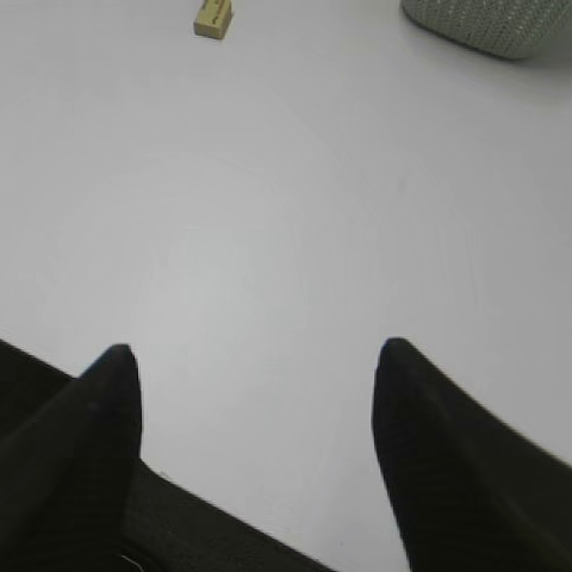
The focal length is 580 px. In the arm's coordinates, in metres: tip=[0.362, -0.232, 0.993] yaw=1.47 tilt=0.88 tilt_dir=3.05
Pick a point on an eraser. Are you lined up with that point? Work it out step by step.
Eraser: pixel (212, 24)
Where the gripper would land, going straight down: (259, 487)
Error right in the picture ≈ -0.032 m
Error up in the picture ≈ 0.322 m
Picture right, in the arm's axes = (cos(yaw), sin(yaw)) = (cos(1.47), sin(1.47)) = (0.101, 0.995)
Picture up, in the arm's axes = (-sin(yaw), cos(yaw)) = (-0.995, 0.101)
Move = error right × picture right + error up × picture up = -0.032 × (0.101, 0.995) + 0.322 × (-0.995, 0.101) = (-0.324, 0.001) m
Target = tip + move = (0.362, -0.232) + (-0.324, 0.001) = (0.038, -0.231) m
Length of the move = √((-0.324)² + 0.001²) = 0.324 m
Lined up (within 0.02 m)? 0.324 ≥ 0.02, so no
